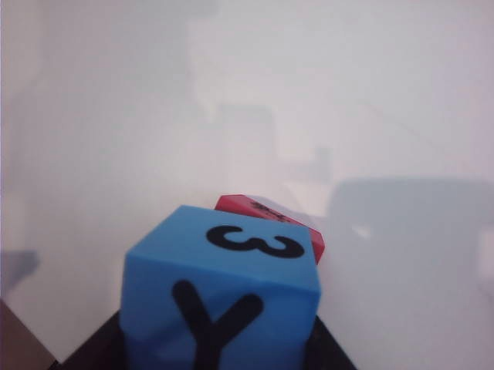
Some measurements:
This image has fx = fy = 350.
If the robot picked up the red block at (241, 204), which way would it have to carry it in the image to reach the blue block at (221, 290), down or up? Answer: down
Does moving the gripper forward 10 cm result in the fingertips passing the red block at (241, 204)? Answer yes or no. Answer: Yes
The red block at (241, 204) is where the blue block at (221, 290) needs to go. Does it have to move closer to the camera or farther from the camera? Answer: farther
